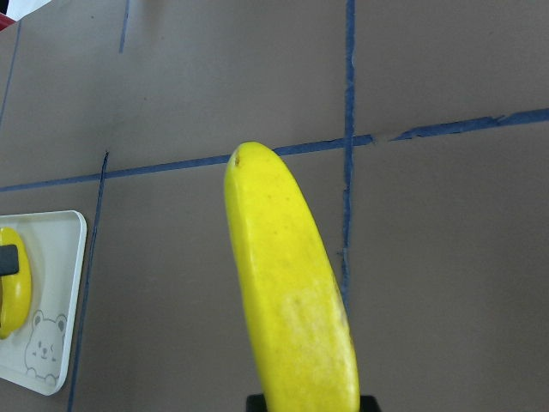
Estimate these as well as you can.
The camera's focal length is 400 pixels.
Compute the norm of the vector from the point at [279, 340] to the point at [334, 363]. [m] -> 0.019 m
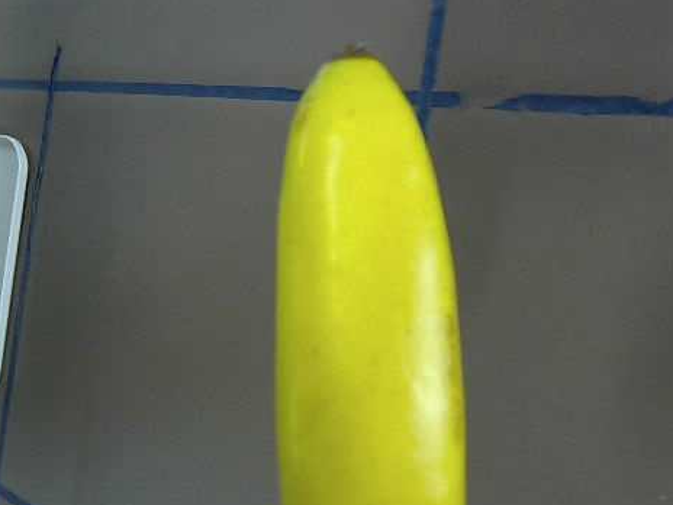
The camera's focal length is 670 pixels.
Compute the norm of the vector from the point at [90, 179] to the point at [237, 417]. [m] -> 0.262 m
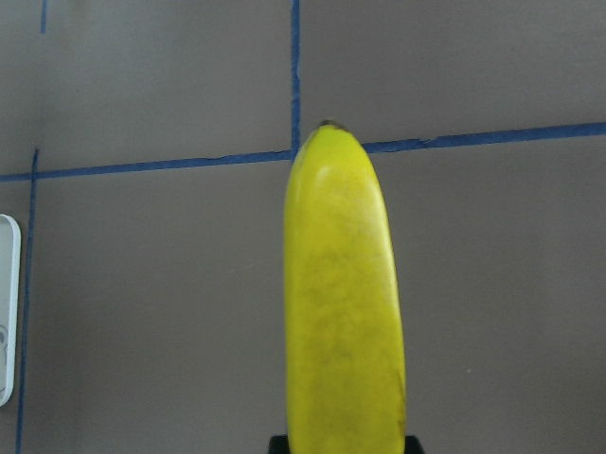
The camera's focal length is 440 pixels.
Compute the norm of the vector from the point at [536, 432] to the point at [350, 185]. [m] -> 0.326 m
